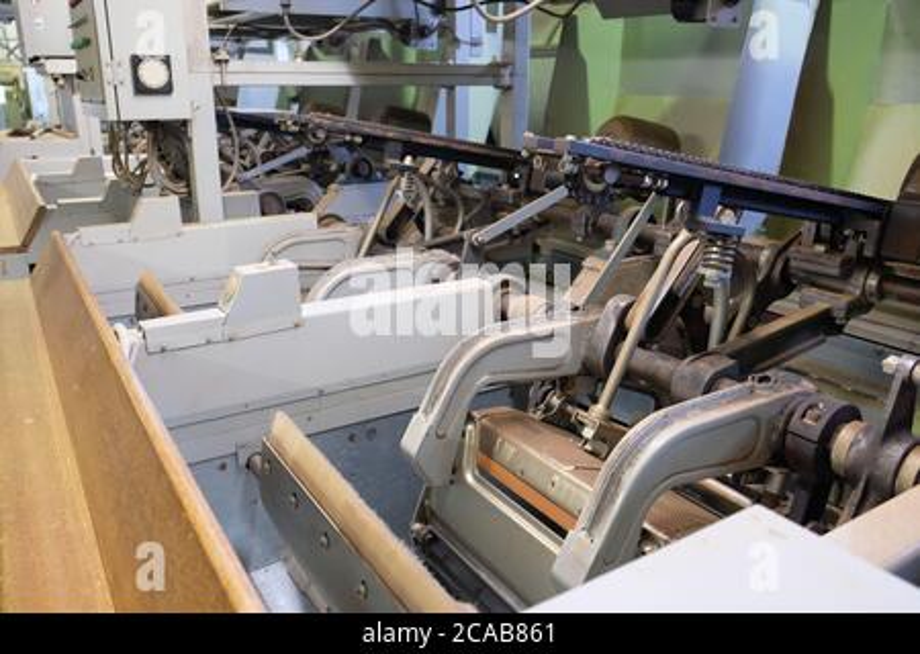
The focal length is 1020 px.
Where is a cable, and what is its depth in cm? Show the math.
Pixel: (234, 142)
Edges: (219, 92), (236, 182)
Size in the image = sqrt((236 - 219)^2 + (182 - 92)^2) = 92 px
Actual size: about 33.1 cm
Distance from the camera = focal length * actual size / size in the image = 1020 * 33.1 / 92 = 367.0 cm
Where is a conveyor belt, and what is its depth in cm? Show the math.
Pixel: (722, 180)
Edges: (526, 139), (886, 217)
Size in the image = sqrt((886 - 526)^2 + (217 - 139)^2) = 368 px
Actual size: about 80.4 cm
Distance from the camera = focal length * actual size / size in the image = 1020 * 80.4 / 368 = 222.8 cm
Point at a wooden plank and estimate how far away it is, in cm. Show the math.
Pixel: (131, 460)
Edges: (41, 260), (197, 608)
Size in the image = sqrt((197 - 41)^2 + (608 - 260)^2) = 381 px
Actual size: about 60.4 cm
Distance from the camera = focal length * actual size / size in the image = 1020 * 60.4 / 381 = 161.7 cm
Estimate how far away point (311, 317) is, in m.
2.355
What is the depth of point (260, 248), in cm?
320.2
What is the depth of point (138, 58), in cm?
283.4
